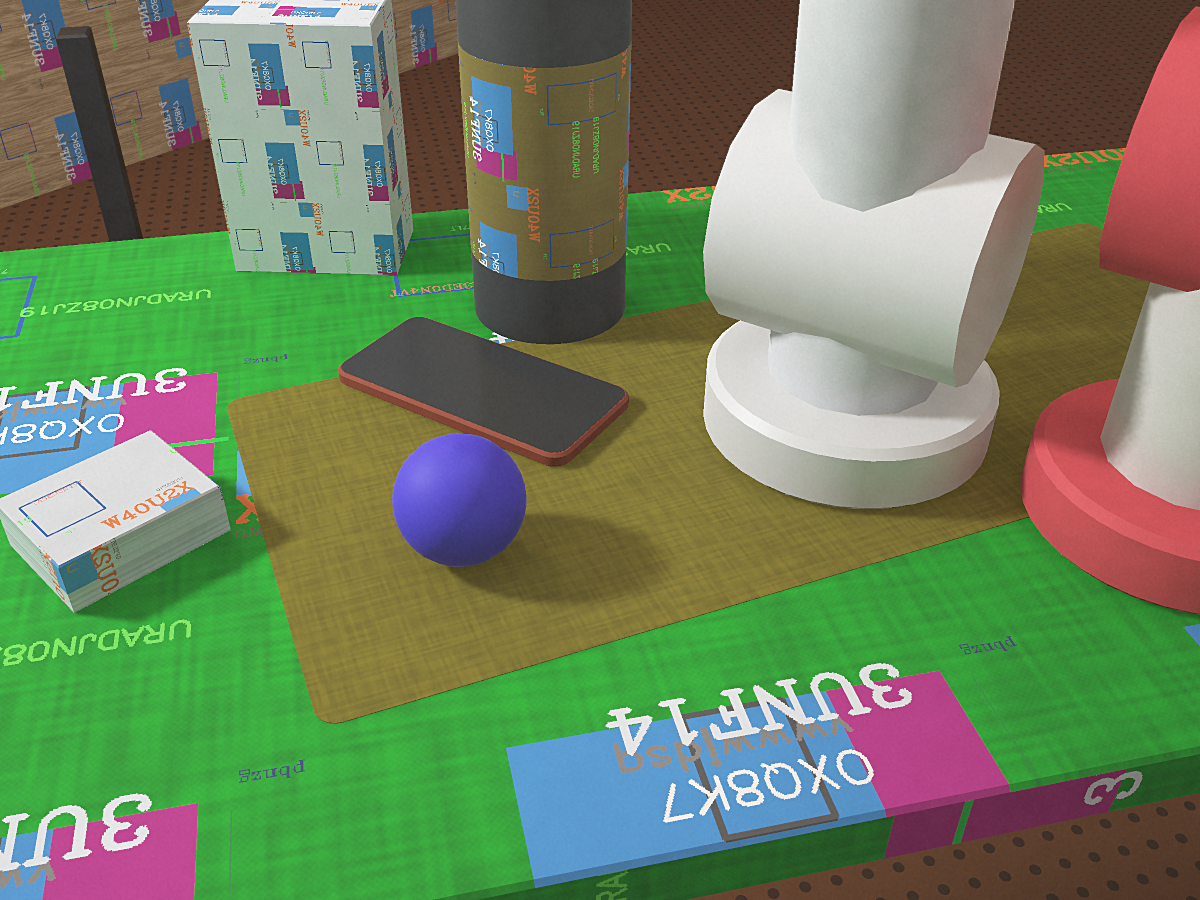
How much distance separates the camera from the spot at pixel [429, 254]? -> About 74.6 cm.
what depth is the phone located at [486, 389] at -> About 61.0 cm.
What's the distance between the spot at pixel [367, 99] and the box located at [306, 133]? -> About 4.2 cm.
What's the z-distance of the spot at pixel [1195, 509] from the camera? -> About 49.5 cm.
What distance is the ball located at [459, 500] from the camera at? -> About 47.8 cm.
The box located at [306, 133] is it farther from camera than the spot at pixel [215, 228]? Answer yes or no. -> No.
I want to know how far the ball located at [459, 500] is from the phone located at [486, 389]. -> About 14.1 cm.
The spot at pixel [367, 99] closer than 30 cm to the lens? Answer yes or no. -> No.
